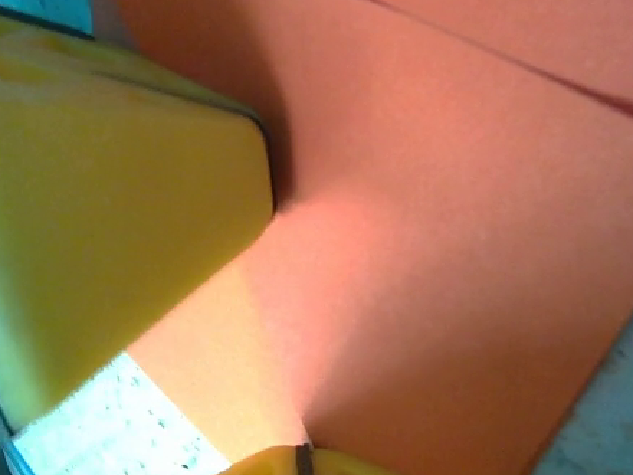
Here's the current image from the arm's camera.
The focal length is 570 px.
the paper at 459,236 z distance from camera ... 59 millimeters.
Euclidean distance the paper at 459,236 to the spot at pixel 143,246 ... 33 millimeters.
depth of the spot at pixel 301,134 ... 71 millimeters.
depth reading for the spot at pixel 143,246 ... 60 millimeters.
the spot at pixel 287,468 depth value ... 79 millimeters.
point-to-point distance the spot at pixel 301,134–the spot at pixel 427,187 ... 19 millimeters.
